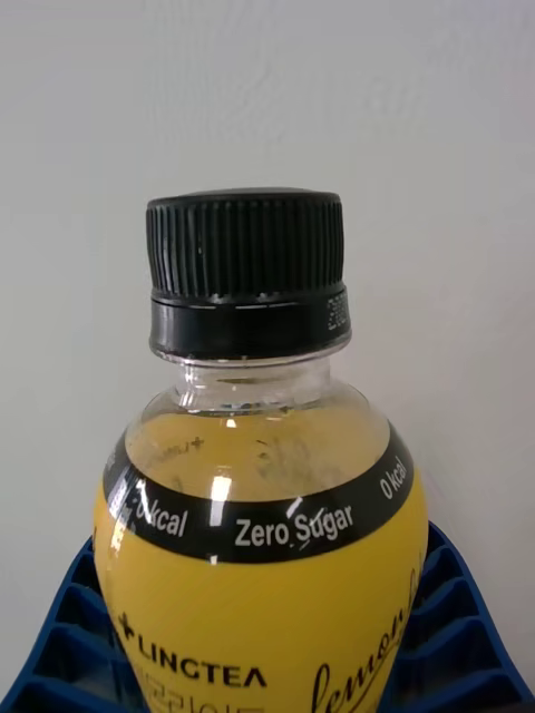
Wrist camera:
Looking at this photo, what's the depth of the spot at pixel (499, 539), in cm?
The depth is 17.4 cm.
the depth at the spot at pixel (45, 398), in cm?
The camera is 22.0 cm from the spot at pixel (45, 398).
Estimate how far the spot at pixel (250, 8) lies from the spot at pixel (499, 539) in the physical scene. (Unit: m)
Just about 0.225 m.
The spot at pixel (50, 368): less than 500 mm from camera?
yes
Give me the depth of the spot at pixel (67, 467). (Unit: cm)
I'd say 22.8 cm.
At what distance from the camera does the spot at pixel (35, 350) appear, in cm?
Maybe 21.5 cm.
